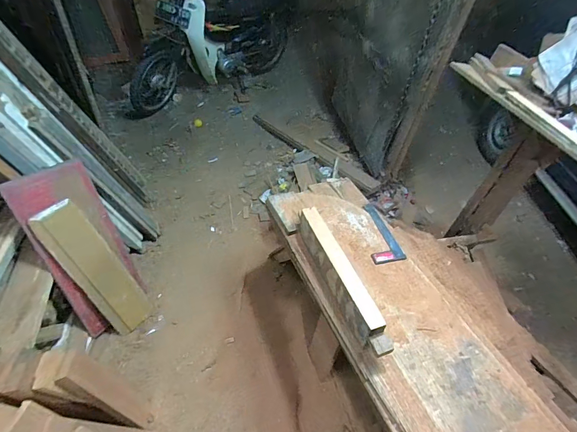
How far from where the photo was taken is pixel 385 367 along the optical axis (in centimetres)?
89.9

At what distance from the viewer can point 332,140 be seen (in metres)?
2.825

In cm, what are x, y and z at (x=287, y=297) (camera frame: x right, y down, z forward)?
(-0.7, 42.4, 171.2)

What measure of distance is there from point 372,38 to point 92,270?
211.5 cm

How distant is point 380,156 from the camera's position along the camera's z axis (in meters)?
2.210

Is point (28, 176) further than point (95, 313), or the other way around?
point (95, 313)

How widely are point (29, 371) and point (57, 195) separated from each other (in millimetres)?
656

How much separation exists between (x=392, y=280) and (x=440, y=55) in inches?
47.10

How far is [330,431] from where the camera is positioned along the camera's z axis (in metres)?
1.356

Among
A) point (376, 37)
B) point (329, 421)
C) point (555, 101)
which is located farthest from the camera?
point (376, 37)

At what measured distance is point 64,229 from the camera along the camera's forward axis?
131.1cm

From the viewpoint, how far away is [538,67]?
104.3cm

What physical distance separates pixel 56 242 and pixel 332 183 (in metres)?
1.147

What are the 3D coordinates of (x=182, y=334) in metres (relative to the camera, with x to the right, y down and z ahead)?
(-0.511, 0.575, 1.596)

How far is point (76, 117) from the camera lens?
4.948 feet

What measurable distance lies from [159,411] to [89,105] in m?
1.755

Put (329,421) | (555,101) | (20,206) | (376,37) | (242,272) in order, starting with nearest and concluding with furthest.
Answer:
(555,101) < (20,206) < (329,421) < (242,272) < (376,37)

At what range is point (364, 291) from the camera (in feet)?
3.061

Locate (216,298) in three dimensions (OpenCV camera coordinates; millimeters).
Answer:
(-379, 435, 1743)

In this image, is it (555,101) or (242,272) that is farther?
(242,272)

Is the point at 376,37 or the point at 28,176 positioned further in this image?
the point at 376,37

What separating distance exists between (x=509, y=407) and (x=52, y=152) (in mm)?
1728

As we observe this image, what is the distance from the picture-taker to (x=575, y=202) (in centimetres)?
215.6
